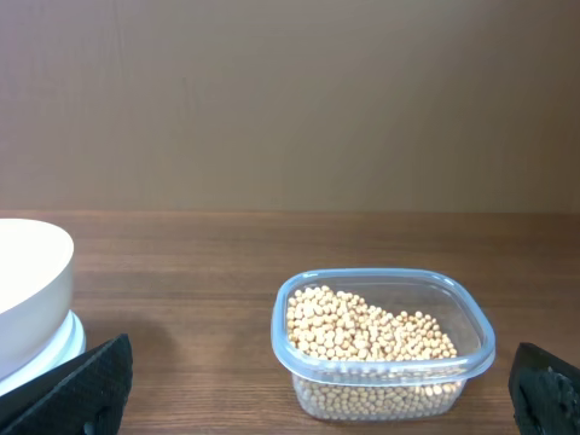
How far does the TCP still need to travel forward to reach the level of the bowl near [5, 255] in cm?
22.1 cm.

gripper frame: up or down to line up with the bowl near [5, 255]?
Down.

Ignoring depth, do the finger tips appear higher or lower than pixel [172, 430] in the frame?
Higher.

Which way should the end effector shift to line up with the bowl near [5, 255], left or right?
Left.

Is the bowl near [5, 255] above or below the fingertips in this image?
Above.

